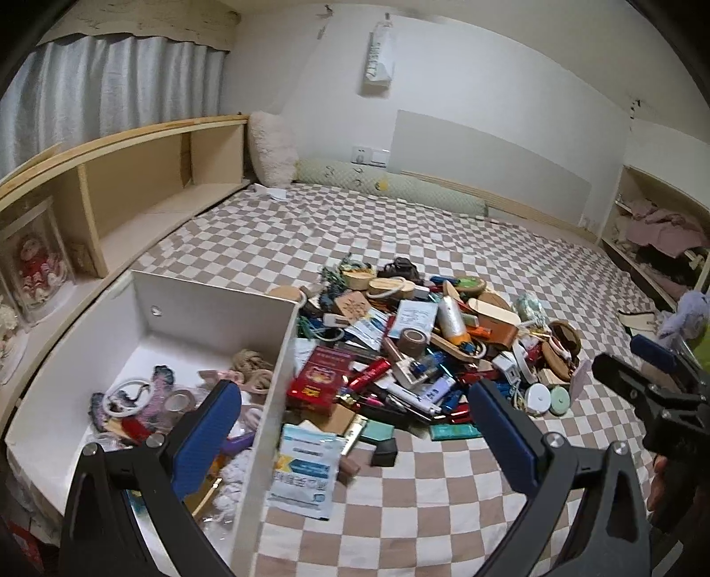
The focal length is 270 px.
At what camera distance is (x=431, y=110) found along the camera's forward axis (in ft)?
3.176

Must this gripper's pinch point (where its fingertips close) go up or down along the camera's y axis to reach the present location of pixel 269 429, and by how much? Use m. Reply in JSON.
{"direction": "down", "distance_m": 0.076}

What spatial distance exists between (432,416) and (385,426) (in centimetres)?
6.1

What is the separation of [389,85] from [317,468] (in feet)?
4.411

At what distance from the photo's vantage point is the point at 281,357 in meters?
0.244

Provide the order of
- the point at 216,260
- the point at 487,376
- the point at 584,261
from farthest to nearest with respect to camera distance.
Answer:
the point at 584,261 → the point at 216,260 → the point at 487,376

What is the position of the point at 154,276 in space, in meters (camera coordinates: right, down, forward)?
(-0.268, -0.038, 0.298)

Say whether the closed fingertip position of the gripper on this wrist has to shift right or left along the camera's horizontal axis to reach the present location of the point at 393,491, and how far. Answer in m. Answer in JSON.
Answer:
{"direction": "right", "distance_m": 0.047}

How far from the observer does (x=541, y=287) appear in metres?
0.685

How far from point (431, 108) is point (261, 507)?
4.589 ft

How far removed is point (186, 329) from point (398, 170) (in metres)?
1.157

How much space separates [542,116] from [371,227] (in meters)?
1.125

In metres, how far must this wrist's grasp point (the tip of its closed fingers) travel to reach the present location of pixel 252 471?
0.114

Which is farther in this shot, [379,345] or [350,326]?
[350,326]

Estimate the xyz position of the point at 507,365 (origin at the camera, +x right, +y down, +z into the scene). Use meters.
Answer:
(0.249, 0.099, 0.379)

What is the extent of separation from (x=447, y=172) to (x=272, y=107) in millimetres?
903

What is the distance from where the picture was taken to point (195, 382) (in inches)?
12.35

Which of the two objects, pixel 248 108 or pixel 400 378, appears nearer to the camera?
pixel 400 378

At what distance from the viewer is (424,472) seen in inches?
10.84

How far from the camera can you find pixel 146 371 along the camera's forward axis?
30.2cm

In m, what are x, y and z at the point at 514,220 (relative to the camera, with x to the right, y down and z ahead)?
(0.796, -0.411, 1.128)

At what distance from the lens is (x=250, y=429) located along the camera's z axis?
0.268 metres

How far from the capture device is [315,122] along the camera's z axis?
106.2cm

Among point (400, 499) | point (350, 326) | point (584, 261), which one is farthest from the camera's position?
point (584, 261)

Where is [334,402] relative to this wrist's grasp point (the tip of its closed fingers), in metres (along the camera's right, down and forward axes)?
(-0.020, 0.081, 0.176)

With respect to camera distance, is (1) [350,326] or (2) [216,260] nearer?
(1) [350,326]

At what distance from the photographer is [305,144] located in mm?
1129
